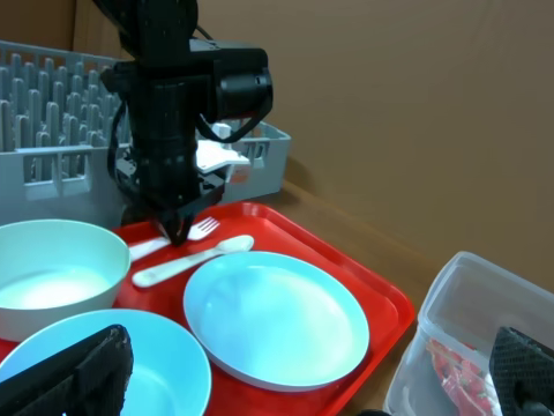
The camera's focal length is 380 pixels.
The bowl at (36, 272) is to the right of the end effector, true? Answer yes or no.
no

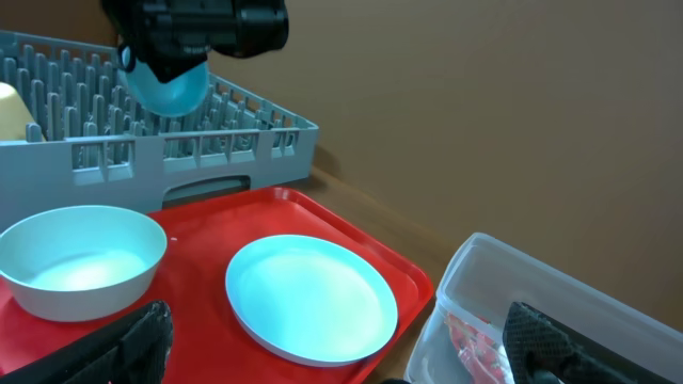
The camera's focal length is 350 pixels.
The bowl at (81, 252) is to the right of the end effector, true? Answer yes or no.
no

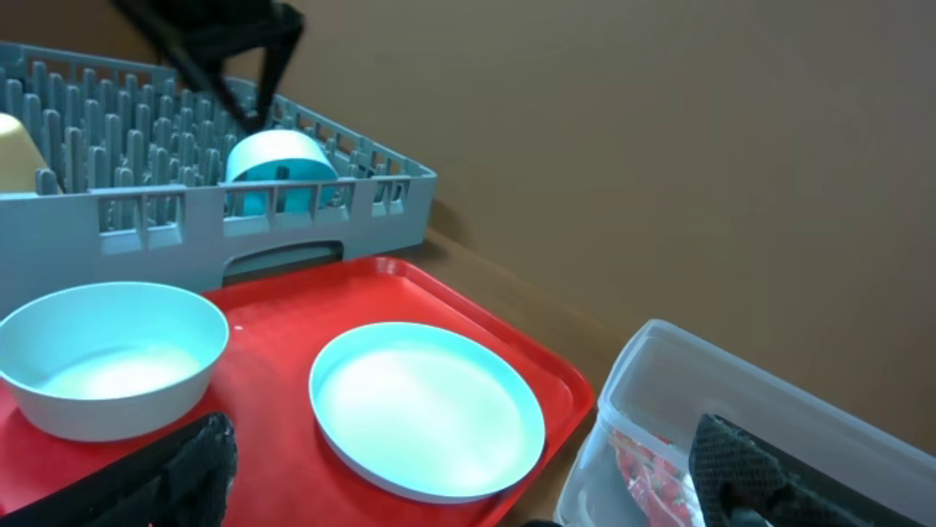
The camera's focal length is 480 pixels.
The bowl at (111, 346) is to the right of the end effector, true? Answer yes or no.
no

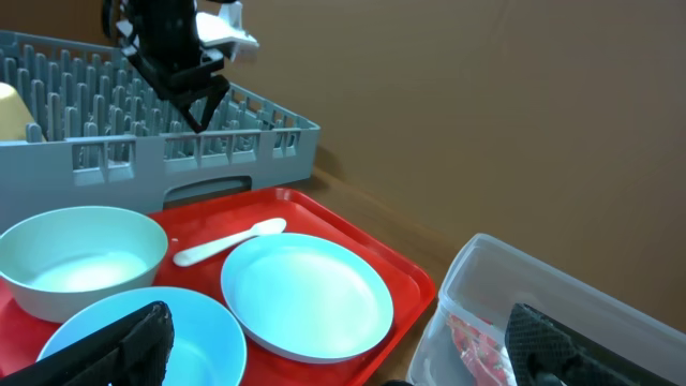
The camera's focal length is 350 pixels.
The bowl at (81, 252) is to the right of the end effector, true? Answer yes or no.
no

